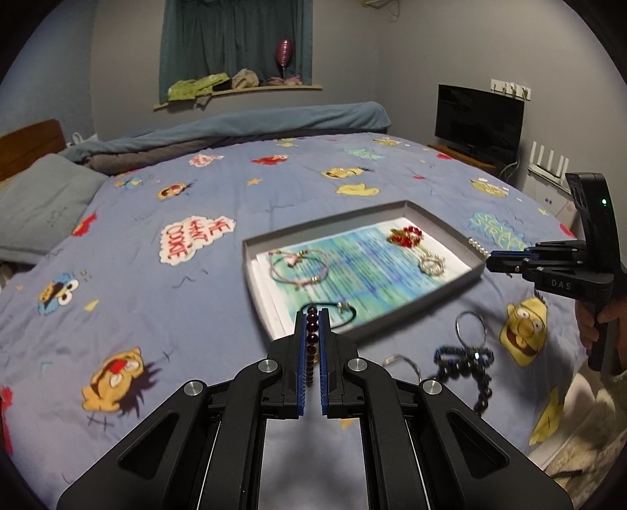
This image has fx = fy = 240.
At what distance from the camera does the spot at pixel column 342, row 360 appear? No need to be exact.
I'd estimate 3 inches.
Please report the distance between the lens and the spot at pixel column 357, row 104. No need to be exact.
46 inches or so.
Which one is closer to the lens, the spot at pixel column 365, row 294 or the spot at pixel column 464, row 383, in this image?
The spot at pixel column 464, row 383 is closest.
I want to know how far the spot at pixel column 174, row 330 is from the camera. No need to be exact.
Somewhere near 10 inches.
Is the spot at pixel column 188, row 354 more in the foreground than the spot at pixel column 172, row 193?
yep
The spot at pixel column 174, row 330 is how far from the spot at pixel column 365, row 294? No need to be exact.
About 9 inches apart.
